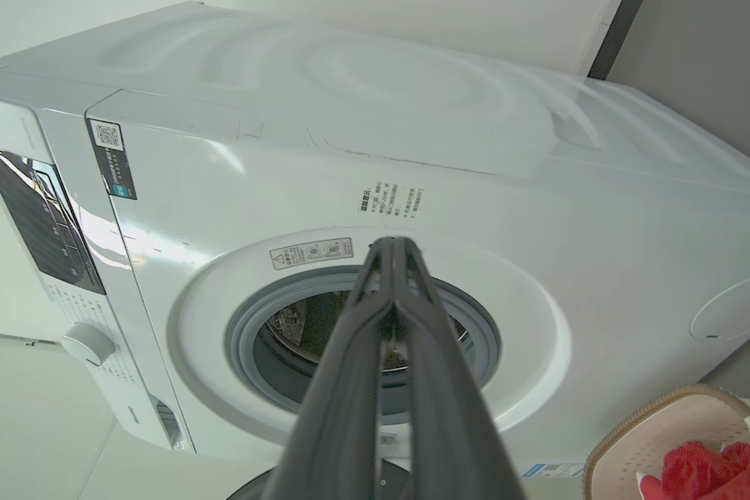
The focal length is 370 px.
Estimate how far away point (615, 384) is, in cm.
48.2
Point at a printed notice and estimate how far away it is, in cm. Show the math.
Pixel: (389, 199)
Endpoints: (362, 195), (422, 204)
Apparent size = √((422 - 362)² + (204 - 195)²) = 61 px
Real size ≈ 4.9 cm
Depth = focal length · real size / apparent size = 370 · 4.9 / 61 = 29.7 cm
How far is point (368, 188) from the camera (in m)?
0.292
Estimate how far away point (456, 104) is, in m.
0.425
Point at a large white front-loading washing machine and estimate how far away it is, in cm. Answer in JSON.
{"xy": [214, 143], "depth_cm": 26.8}
